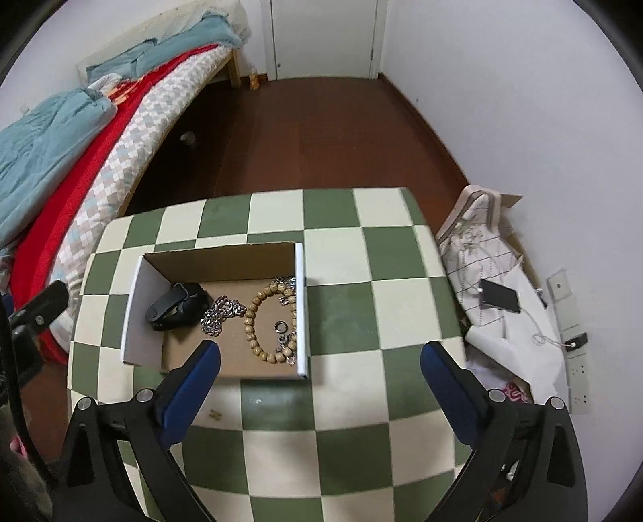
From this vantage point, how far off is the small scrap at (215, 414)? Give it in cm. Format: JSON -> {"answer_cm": 21.7}
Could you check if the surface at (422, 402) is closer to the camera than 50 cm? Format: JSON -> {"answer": true}
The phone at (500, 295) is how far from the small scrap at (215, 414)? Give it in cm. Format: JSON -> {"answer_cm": 68.4}
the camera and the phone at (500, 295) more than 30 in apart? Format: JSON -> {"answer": false}
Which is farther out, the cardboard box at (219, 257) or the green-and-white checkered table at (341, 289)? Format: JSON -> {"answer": "green-and-white checkered table"}
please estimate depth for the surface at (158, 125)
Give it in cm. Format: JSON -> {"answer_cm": 54.3}
